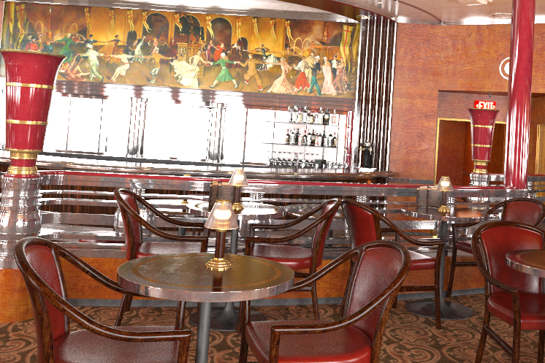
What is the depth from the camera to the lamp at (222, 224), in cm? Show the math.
Edge pixels: (221, 200), (221, 271)
Physical size parallel to the image plane ≈ 27.3 cm
Size in the image = 271 - 200 = 71 px
Focal length ≈ 650 px
Depth = focal length · physical size / size in the image = 650 · 27.3 / 71 = 249.9 cm
